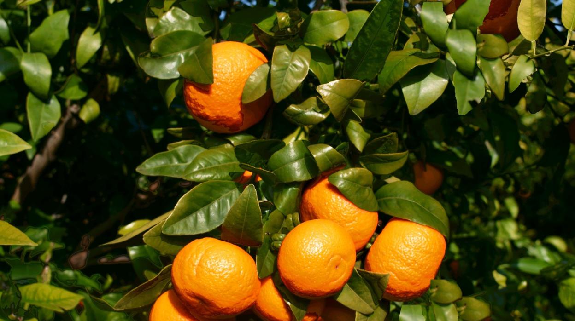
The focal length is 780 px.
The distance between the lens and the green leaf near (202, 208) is 597 millimetres.
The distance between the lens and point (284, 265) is 572 millimetres.
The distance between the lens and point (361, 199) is 595 millimetres.
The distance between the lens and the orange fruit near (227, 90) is 614 millimetres.
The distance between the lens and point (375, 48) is 592 millimetres.
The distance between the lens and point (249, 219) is 567 millimetres.
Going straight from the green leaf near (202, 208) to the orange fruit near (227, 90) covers 95 millimetres.
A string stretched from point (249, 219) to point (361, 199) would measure 90 millimetres.
